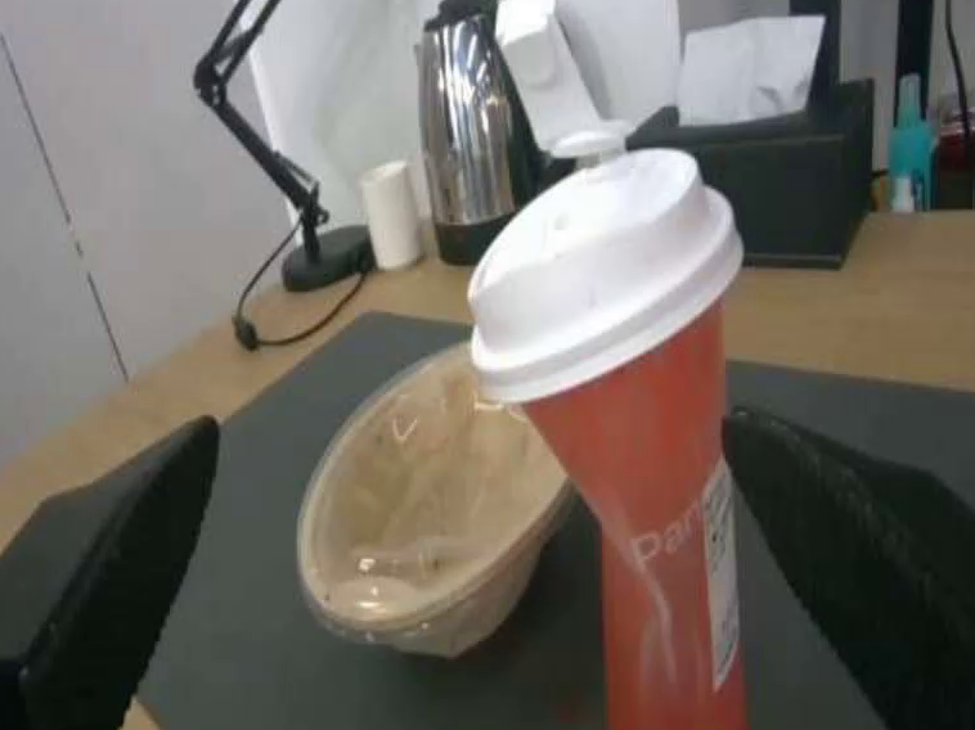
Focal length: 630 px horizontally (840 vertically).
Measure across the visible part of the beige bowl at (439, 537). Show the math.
Physical size ~ 13.8 cm
Edges: (345, 424), (504, 616)
Apparent size = sqrt((504 - 345)**2 + (616 - 424)**2) = 249 px
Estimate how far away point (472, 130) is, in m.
0.74
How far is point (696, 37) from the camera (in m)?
0.63
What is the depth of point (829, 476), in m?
0.10
